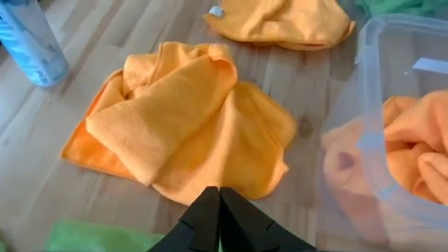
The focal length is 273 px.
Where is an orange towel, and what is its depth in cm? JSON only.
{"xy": [187, 117], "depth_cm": 31.8}
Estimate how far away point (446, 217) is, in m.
0.16
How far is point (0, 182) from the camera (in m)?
0.32
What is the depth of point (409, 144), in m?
0.26
